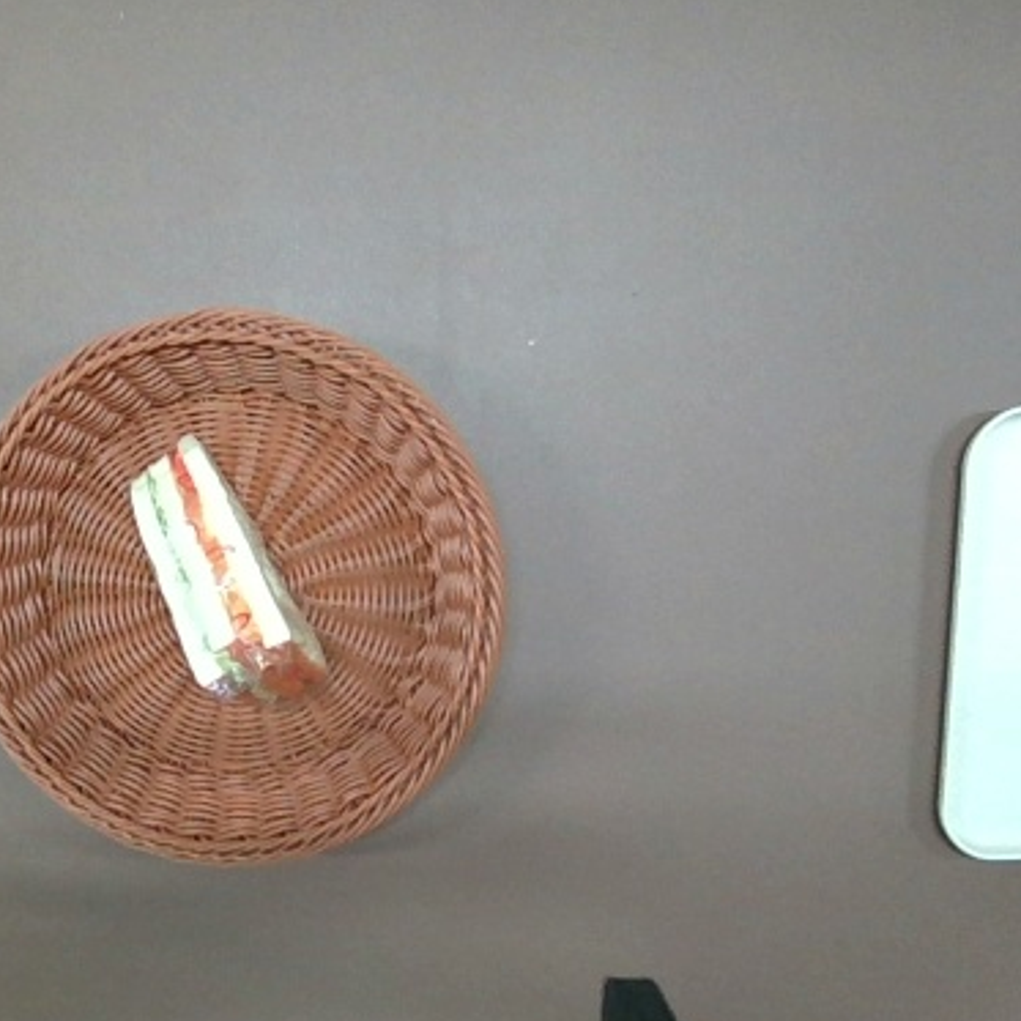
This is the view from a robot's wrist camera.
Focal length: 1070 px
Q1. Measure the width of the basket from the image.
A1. ~292 mm

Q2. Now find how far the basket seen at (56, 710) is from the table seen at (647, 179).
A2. ~440 mm

